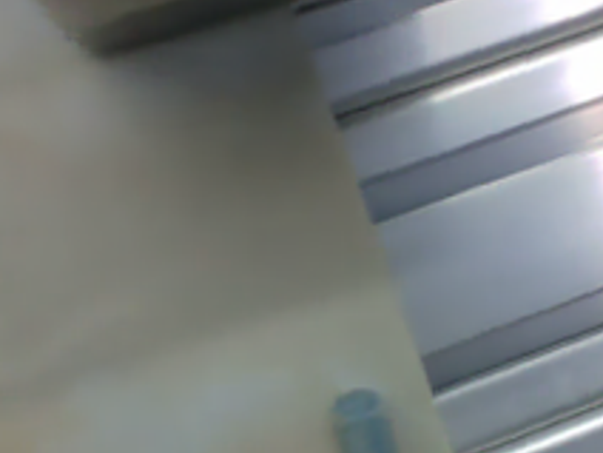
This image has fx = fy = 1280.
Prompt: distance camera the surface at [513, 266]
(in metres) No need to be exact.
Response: Depth: 0.28 metres.

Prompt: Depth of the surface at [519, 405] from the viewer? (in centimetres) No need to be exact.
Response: It's roughly 28 centimetres from the lens.

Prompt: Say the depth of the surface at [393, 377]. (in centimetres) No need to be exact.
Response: The camera is 27 centimetres from the surface at [393, 377].

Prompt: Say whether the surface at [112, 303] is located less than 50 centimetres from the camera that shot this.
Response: yes

